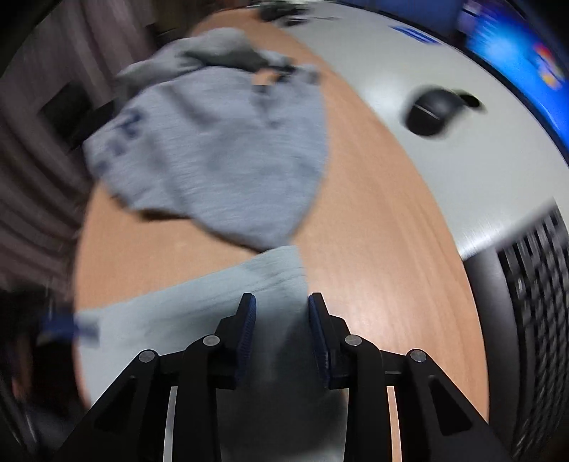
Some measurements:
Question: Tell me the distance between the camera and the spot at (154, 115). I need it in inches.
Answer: ~6.1 inches

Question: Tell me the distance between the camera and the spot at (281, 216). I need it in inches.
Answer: ~6.2 inches

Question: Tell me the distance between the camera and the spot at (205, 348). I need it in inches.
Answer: ~2.8 inches

